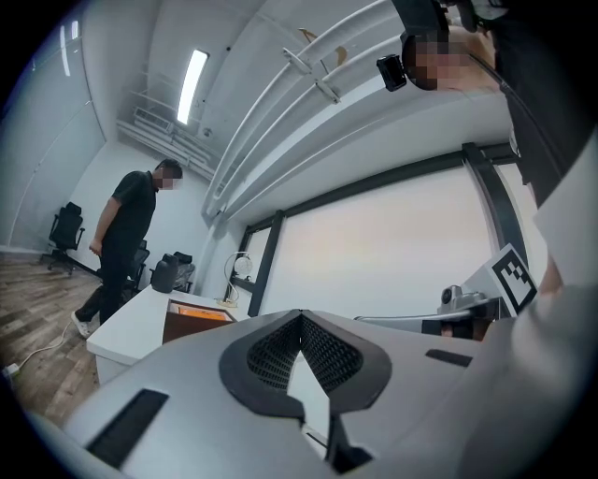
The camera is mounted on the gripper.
Say the depth of the surface at <240, 241>. [inches] Just the number.
=> 86.1
From the camera, how far is the surface at <236, 171> (inches)? Just the number.
=> 54.6
Could you check which is nearer to the camera, the surface at <293, 254> or the point @ <193, 320>?
=> point @ <193, 320>
I need the actual distance from the surface at <345, 333> to the point @ <193, 320>, not the on-screen one. [inches] Just the number.
=> 15.8
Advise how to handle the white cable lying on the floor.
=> Lift it gently without tugging, and keep it clear of where people walk.
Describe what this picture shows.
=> A fisheye view from a gripper shows an office-like room with white desks, dark chairs, a wide window and two people, one standing on the left and one close by at the upper right.
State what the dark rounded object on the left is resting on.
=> The dark rounded object is on the white desk.
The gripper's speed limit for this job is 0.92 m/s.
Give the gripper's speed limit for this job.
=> 0.92 m/s
